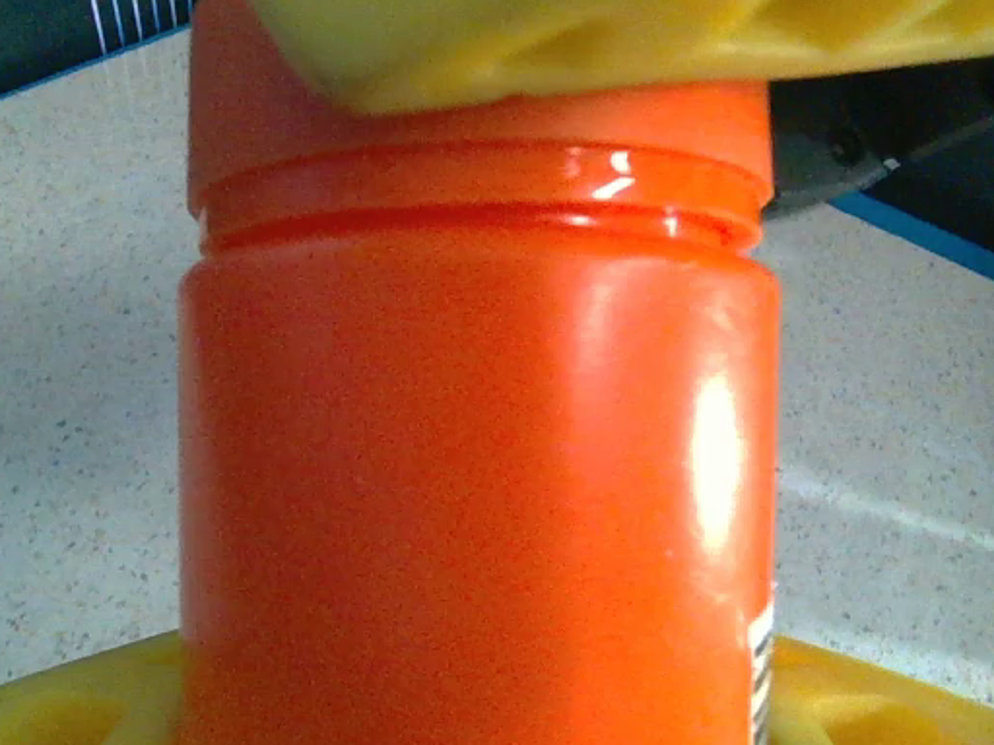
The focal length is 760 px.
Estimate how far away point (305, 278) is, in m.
0.052
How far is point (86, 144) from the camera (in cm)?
49.8
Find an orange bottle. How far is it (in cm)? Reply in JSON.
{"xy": [480, 334], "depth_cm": 5.0}
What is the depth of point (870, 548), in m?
0.378
